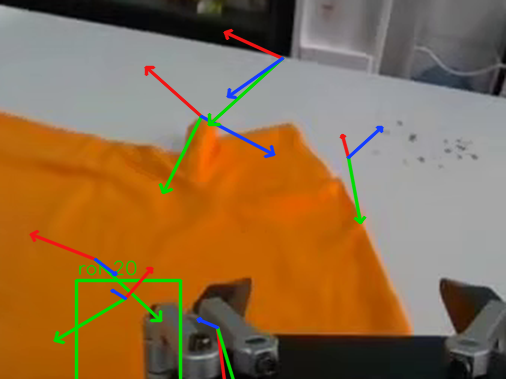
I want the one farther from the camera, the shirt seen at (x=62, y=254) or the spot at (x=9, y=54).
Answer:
spot at (x=9, y=54)
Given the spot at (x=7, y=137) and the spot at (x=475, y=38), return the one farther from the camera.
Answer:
spot at (x=475, y=38)
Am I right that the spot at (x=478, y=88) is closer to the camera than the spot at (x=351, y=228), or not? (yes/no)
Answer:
No
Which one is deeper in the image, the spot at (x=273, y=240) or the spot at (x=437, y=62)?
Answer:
spot at (x=437, y=62)
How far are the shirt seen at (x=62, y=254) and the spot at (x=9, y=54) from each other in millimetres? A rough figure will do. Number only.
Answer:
361
